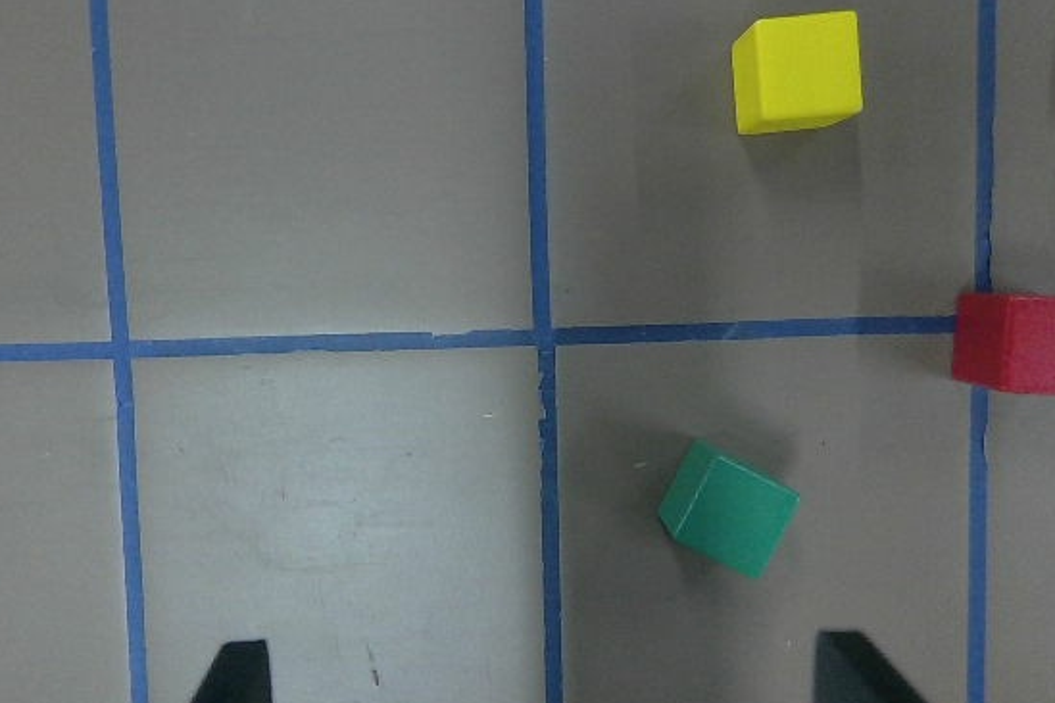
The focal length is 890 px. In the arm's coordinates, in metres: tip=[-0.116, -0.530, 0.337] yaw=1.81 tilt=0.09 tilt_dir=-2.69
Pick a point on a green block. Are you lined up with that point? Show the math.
Green block: pixel (727, 508)
Spot straight below the gripper: (506, 423)
Offset right in the picture ≈ 0.110 m
Offset up in the picture ≈ -0.038 m
Picture right, in the arm's axes = (cos(yaw), sin(yaw)) = (cos(1.81), sin(1.81)) = (-0.237, 0.972)
Picture up, in the arm's axes = (-sin(yaw), cos(yaw)) = (-0.972, -0.237)
Move = offset right * picture right + offset up * picture up = 0.110 * (-0.237, 0.972) + (-0.038) * (-0.972, -0.237) = (0.011, 0.116) m
Goal = tip + move = (-0.116, -0.530) + (0.011, 0.116) = (-0.105, -0.414) m
Distance to move = sqrt(0.011^2 + 0.116^2) = 0.117 m
Lined up (within 0.02 m)? 0.117 >= 0.02, so no
